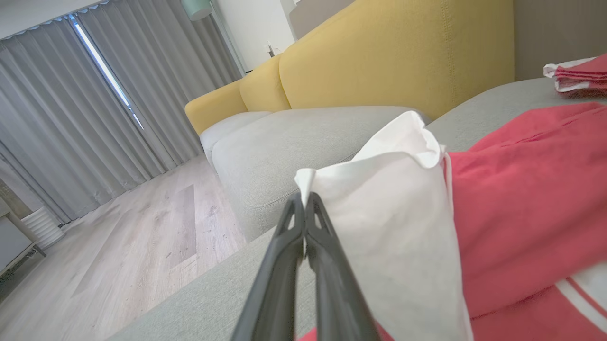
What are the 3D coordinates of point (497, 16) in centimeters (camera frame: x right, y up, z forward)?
(48.8, 41.4, 55.3)

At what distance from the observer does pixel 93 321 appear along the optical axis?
35.26 inches

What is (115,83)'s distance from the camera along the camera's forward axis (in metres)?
2.659

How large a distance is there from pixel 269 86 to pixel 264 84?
0.268ft

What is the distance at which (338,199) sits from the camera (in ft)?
0.339

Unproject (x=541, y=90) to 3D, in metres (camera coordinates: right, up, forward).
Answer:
(0.398, 0.152, 0.367)

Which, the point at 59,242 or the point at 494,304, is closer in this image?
the point at 494,304

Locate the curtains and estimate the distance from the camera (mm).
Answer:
[156,71], 2797 mm

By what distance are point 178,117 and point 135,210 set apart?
4.898 ft

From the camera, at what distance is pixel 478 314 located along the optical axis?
125 mm

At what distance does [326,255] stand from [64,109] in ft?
12.391

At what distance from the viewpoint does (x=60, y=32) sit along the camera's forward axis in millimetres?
2328

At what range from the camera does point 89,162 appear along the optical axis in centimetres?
274.0

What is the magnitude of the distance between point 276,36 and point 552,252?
208.9 centimetres

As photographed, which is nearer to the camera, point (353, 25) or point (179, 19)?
point (353, 25)

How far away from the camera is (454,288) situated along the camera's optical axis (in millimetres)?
106

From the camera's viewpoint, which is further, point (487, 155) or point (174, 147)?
point (174, 147)

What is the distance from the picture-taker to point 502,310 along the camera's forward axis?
0.125 meters
